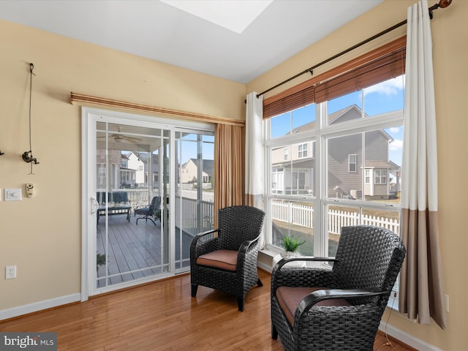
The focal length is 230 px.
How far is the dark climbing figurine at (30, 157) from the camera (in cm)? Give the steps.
Edge pixels: (26, 151), (35, 164)
True size ≈ 16.0 cm
Size in pixels = sqrt((35 - 26)^2 + (164 - 151)^2) = 16 px
Distance = focal length * true size / size in pixels = 230 * 16.0 / 16 = 230.0 cm
